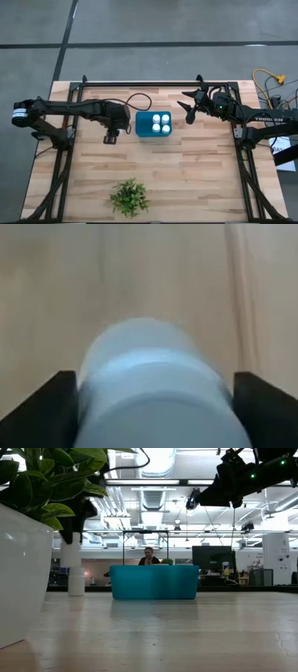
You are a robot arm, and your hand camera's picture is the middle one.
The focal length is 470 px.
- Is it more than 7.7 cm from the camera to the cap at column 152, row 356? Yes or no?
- Yes.
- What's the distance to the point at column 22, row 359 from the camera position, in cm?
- 22 cm.
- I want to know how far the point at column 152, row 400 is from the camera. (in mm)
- 87 mm.
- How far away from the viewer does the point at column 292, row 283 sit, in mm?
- 215 mm.
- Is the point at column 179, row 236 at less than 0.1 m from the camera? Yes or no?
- No.
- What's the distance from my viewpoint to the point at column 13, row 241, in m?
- 0.21 m.
